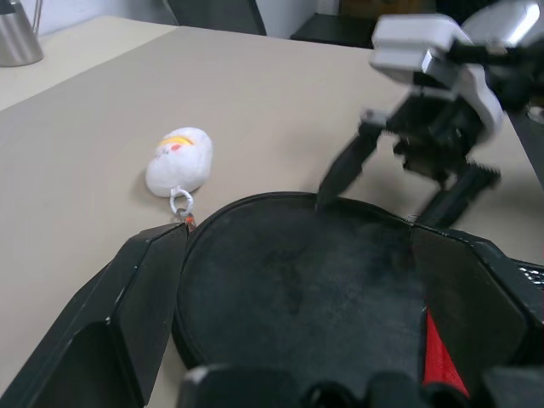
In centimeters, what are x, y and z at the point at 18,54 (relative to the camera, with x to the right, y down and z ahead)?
(-39.6, -23.9, 51.8)

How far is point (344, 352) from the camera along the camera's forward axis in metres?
0.188

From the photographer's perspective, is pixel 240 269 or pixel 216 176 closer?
pixel 240 269

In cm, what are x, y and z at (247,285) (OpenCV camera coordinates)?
(-1.6, 5.0, 21.7)

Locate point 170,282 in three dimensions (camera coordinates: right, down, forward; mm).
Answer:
(-26, 19, 86)

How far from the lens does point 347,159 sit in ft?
0.825

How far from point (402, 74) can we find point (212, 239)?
159mm

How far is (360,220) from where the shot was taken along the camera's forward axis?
26.4 centimetres

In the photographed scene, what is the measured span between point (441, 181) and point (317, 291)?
11.1 centimetres

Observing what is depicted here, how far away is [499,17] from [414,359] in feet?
0.744

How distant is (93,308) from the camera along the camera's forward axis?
6.0cm

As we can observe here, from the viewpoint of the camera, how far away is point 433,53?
0.158 metres

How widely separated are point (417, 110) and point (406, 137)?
0.017 metres

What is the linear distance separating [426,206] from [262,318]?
0.124m

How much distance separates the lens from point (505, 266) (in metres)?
0.069

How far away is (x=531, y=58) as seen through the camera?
0.162 m

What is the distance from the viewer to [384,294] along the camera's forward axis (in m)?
0.216

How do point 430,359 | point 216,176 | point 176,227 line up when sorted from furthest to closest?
point 216,176
point 430,359
point 176,227

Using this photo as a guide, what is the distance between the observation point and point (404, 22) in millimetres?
166

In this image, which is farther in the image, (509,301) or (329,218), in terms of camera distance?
(329,218)

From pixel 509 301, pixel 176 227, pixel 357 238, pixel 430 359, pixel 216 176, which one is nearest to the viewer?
pixel 509 301

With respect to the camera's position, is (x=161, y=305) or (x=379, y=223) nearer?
(x=161, y=305)

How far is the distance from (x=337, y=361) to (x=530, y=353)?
5.40 inches
